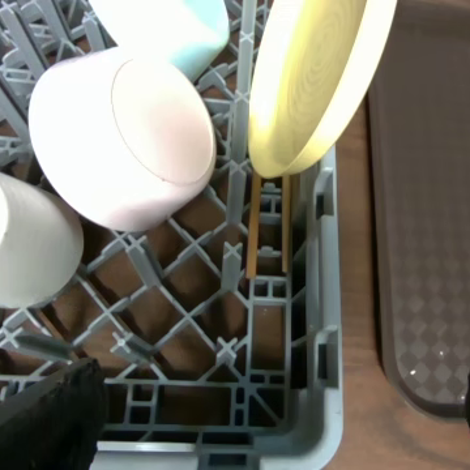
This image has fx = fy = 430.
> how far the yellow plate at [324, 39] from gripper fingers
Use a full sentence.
The yellow plate at [324, 39] sits 26.4 cm from the gripper's fingertips.
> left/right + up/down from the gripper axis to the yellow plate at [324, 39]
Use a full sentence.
To center the yellow plate at [324, 39] on the tool axis, the gripper moves 2.9 cm right and 6.5 cm up.
